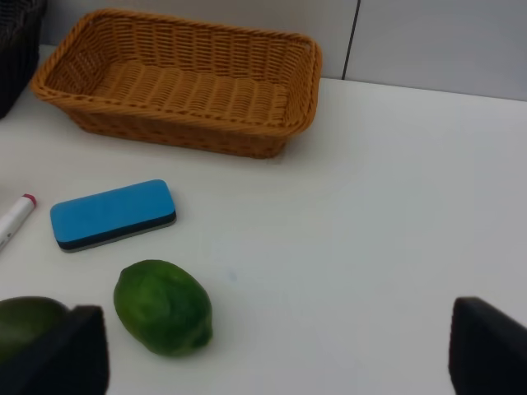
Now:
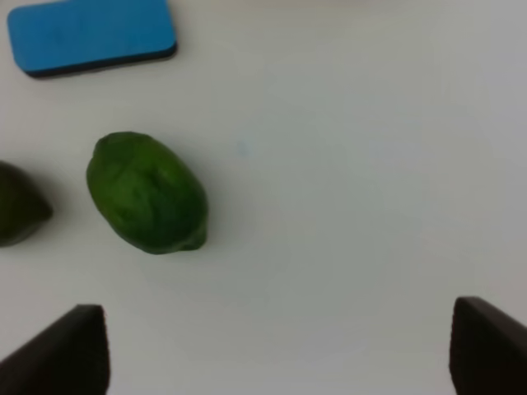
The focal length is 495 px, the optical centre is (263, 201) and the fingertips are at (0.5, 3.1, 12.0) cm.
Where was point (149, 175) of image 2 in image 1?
[164, 278]
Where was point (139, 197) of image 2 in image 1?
[158, 292]
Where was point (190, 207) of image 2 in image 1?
[198, 298]
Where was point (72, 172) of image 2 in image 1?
[101, 301]
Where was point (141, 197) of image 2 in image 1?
[159, 293]
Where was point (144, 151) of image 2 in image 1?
[159, 264]
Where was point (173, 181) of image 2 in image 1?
[182, 281]
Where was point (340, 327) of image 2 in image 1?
out of view
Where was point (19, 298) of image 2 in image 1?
out of view
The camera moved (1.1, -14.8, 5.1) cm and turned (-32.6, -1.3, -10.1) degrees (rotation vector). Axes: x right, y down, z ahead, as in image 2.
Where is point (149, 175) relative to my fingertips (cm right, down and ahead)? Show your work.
In image 1: (164, 278)
Lens distortion: small
Without the rotation = (164, 278) rotated by (32.6, 1.3, 10.1) degrees = (181, -35)
Parallax in y = -35 - 175 = -210 px
Pixels from centre = -35 - 201 = -236 px
Depth = (focal length * move down - pixels from centre * move ahead) / parallax = (495 * (-14.8) - (-236) * 5.1) / (-210) = (-7326 - (-1203.6)) / (-210) = -6122.4 / (-210) = 29.2 cm
Right of the camera = (x - centre x) * depth / focal length = (149 - 263) * 29.2 / 495 = -6.7 cm
Down from the camera = (y - centre y) * depth / focal length = (175 - 201) * 29.2 / 495 = -1.5 cm
From the fingertips = (right, down, depth) - fingertips = (-6.7, -1.5, 29.2) - (0.5, 3.1, 12.0) = (-7.2, -4.6, 17.2) cm
Between the fingers? no
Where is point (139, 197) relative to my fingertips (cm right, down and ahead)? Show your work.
In image 1: (158, 292)
Lens distortion: small
Without the rotation = (158, 292) rotated by (32.6, 1.3, 10.1) degrees = (174, -20)
Parallax in y = -20 - 197 = -217 px
Pixels from centre = -20 - 201 = -221 px
Depth = (focal length * move down - pixels from centre * move ahead) / parallax = (495 * (-14.8) - (-221) * 5.1) / (-217) = (-7326 - (-1127.1)) / (-217) = -6198.9 / (-217) = 28.6 cm
Right of the camera = (x - centre x) * depth / focal length = (139 - 263) * 28.6 / 495 = -7.2 cm
Down from the camera = (y - centre y) * depth / focal length = (197 - 201) * 28.6 / 495 = -0.2 cm
From the fingertips = (right, down, depth) - fingertips = (-7.2, -0.2, 28.6) - (0.5, 3.1, 12.0) = (-7.7, -3.3, 16.6) cm
Between the fingers? no
